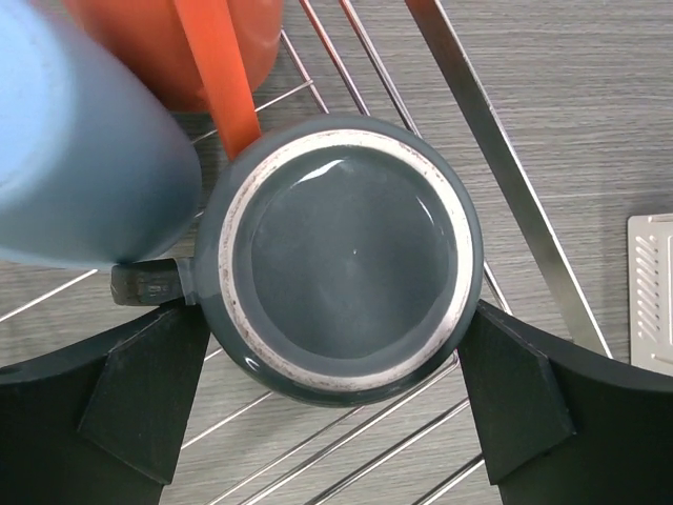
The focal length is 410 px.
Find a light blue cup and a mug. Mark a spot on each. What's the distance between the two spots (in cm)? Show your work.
Light blue cup: at (101, 170), depth ≈ 9.2 cm
Mug: at (332, 274), depth ≈ 10.7 cm
Offset across the image ≈ 5.7 cm
Depth offset = 10.7 − 9.2 = 1.5 cm
Straight-line distance = √(offset across the image² + depth offset²) = √(5.7² + 1.5²) = 5.9 cm
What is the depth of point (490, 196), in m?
0.237
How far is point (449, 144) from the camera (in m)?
0.233
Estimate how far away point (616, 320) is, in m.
0.251
